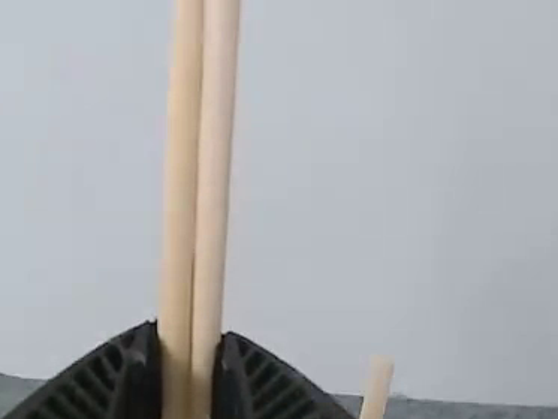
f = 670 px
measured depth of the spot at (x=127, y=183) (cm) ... 40.3
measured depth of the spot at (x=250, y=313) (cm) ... 44.5
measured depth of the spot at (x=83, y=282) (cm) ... 44.7
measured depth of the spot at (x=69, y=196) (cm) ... 41.2
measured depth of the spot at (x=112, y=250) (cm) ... 43.0
